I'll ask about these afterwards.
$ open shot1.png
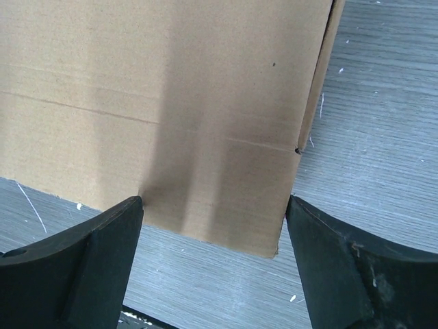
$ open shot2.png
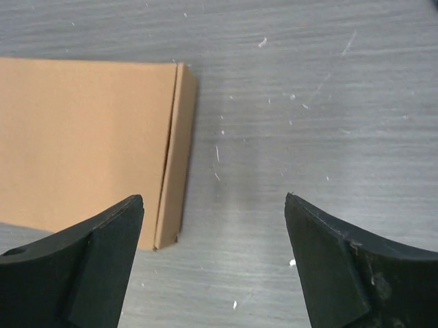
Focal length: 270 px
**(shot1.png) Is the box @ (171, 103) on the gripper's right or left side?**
Left!

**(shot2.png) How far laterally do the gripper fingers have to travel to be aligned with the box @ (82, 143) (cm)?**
For the box @ (82, 143): 13 cm left.

